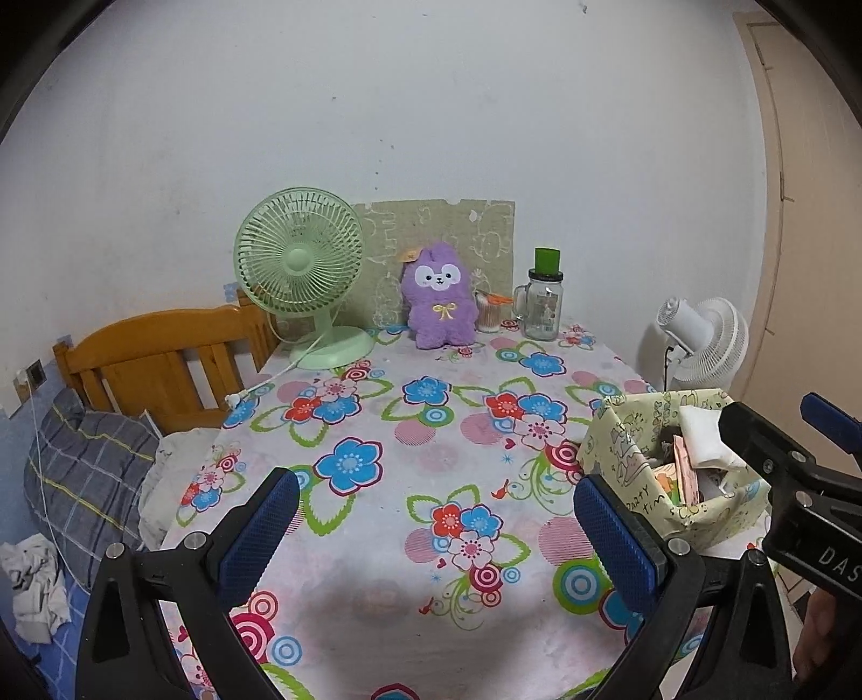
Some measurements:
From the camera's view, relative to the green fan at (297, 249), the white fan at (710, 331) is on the right.
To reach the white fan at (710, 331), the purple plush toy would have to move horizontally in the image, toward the right.
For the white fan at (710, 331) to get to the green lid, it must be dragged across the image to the left.
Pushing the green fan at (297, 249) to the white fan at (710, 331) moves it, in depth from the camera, farther
